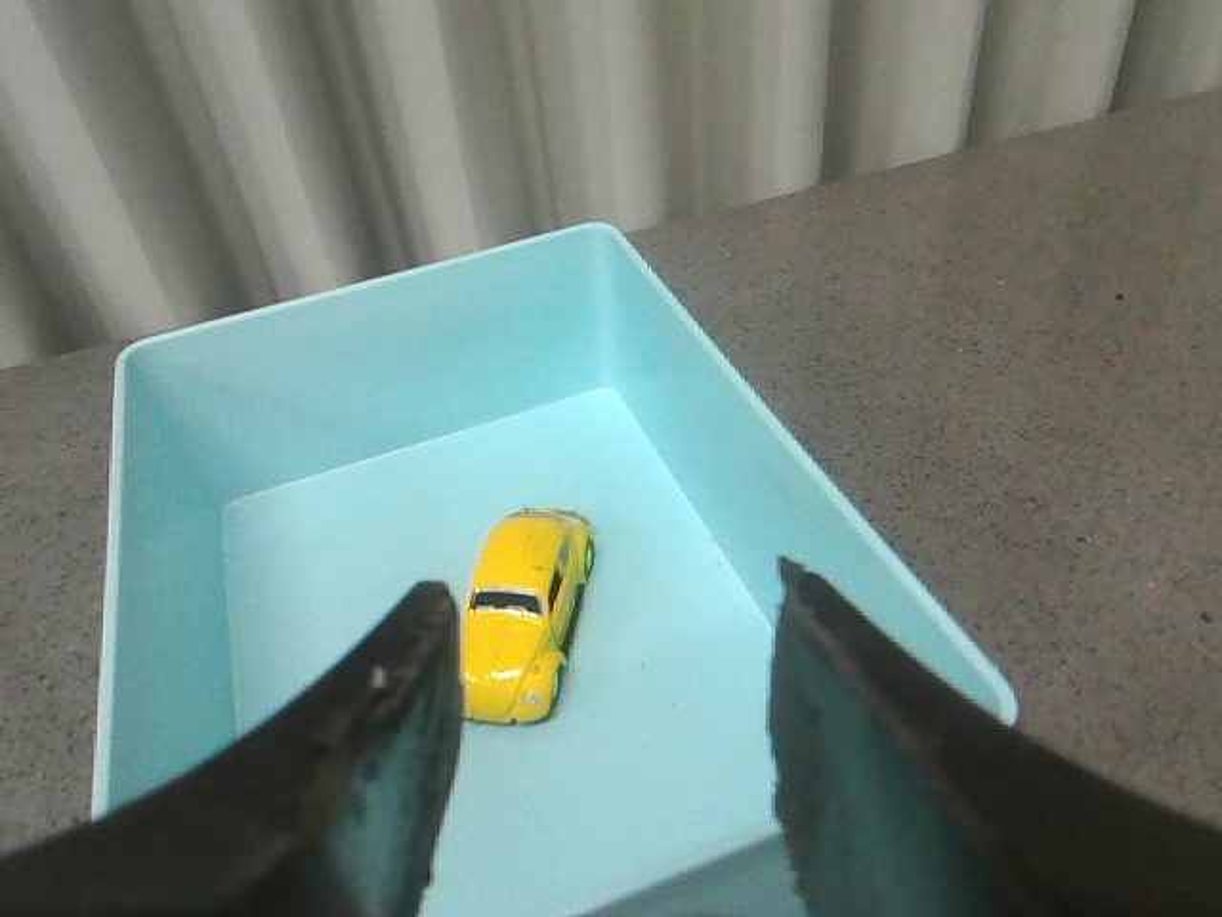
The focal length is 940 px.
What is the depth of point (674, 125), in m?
0.661
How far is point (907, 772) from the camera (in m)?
0.075
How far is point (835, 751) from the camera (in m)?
0.085
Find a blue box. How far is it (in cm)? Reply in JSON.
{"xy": [745, 409], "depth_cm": 35.7}
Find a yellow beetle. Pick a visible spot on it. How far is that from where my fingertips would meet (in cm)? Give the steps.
Where the fingertips would meet: pixel (609, 688), depth ≈ 11.6 cm
Yellow beetle: pixel (520, 616), depth ≈ 36.4 cm
Ahead = object depth - fingertip depth = 36.4 - 11.6 = 24.8 cm
Right of the fingertips ≈ -3.5 cm
Down from the fingertips ≈ 4.3 cm
Total distance = √(ahead² + right² + down²) = √(24.8² + (-3.5)² + 4.3²) = 25.4 cm
